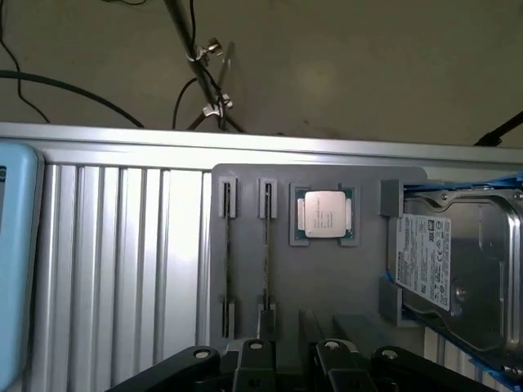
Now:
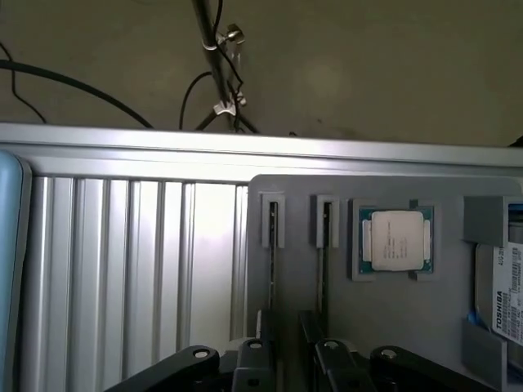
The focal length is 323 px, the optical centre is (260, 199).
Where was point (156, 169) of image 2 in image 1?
[140, 159]
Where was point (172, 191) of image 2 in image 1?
[153, 176]
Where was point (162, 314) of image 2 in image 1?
[144, 272]
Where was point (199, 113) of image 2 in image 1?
[191, 115]
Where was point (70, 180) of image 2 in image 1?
[73, 167]
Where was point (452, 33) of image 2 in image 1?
[431, 39]
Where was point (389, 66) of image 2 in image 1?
[372, 70]
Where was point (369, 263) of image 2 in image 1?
[303, 231]
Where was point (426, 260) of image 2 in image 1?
[348, 230]
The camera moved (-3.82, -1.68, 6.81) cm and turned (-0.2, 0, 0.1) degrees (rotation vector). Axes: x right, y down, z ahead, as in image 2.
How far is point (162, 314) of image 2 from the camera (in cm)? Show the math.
In image 1: (144, 272)
Lens distortion: small
Corrected for the turn = (144, 272) rotated by (0.2, 0, -0.1) degrees = (144, 271)
Shift in y = 271 - 314 = -43 px
Pixels from centre = 271 - 199 = 72 px
Depth = (focal length * move down - pixels from centre * move ahead) / shift = (323 * (-1.68) - 72 * 6.81) / (-43) = (-542.64 - 490.32) / (-43) = -1032.96 / (-43) = 24.0 cm
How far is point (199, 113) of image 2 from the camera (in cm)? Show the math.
In image 1: (191, 115)
Lens distortion: small
Corrected for the turn = (191, 115) rotated by (0.2, 0, -0.1) degrees = (191, 114)
Shift in x = 191 - 199 = -8 px, too small to triangulate
Depth ≈ 107.4 cm
